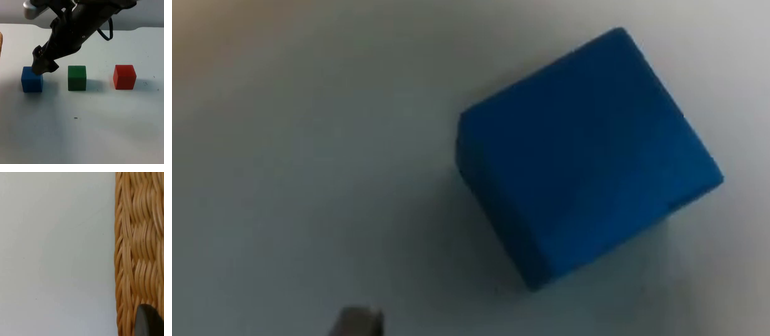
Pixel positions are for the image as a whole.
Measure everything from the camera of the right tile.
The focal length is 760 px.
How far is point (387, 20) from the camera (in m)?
0.257
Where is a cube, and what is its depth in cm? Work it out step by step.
Position in the image: (585, 156)
Opposite edges: (532, 74), (629, 238)
Size in pixels = sqrt((629 - 532)^2 + (238 - 74)^2) = 191 px
Actual size: about 4.7 cm
Depth = focal length * actual size / size in pixels = 760 * 4.7 / 191 = 18.7 cm
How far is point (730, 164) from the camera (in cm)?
24.2
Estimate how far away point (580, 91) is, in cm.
19.2
